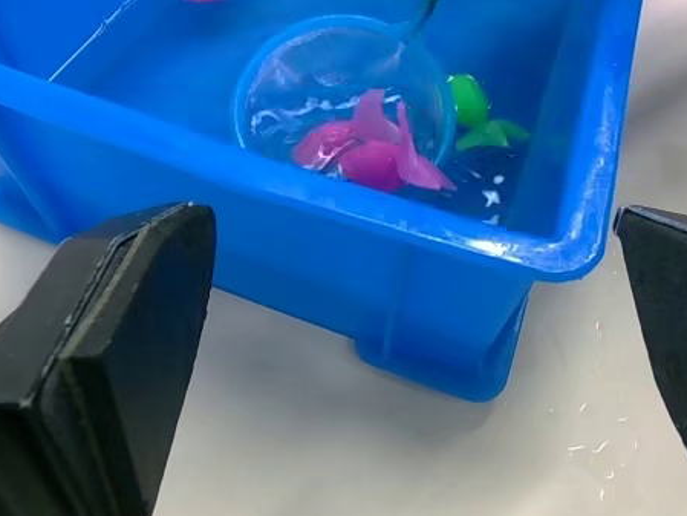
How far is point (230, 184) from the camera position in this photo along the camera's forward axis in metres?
0.135

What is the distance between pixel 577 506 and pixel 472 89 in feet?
0.492

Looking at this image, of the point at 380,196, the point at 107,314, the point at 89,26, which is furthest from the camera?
the point at 89,26

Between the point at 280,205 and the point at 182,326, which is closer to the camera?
the point at 182,326

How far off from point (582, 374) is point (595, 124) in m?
0.088

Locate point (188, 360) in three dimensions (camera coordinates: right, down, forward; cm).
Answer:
(-2.2, 1.4, 8.6)

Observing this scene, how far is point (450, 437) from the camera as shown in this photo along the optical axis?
0.606ft

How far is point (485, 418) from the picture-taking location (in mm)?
188

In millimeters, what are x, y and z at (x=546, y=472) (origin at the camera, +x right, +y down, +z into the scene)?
(62, 65, 179)

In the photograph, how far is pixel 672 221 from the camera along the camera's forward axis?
8.2 cm

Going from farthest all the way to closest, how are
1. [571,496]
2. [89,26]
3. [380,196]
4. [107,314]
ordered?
1. [89,26]
2. [571,496]
3. [380,196]
4. [107,314]

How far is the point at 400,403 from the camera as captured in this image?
0.626ft

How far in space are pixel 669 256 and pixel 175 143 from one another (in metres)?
0.105

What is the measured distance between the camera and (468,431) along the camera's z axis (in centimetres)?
18.6

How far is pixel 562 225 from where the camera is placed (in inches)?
5.10

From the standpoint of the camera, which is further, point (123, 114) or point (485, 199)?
point (485, 199)

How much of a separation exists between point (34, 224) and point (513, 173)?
17.1cm

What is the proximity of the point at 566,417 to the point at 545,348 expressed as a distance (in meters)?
0.024

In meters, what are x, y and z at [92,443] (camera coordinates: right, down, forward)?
(-0.026, 0.019, 0.063)

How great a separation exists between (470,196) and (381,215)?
0.299ft

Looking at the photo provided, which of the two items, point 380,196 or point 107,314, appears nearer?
point 107,314

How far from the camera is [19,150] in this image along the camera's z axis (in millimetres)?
177

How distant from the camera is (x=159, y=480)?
0.075m
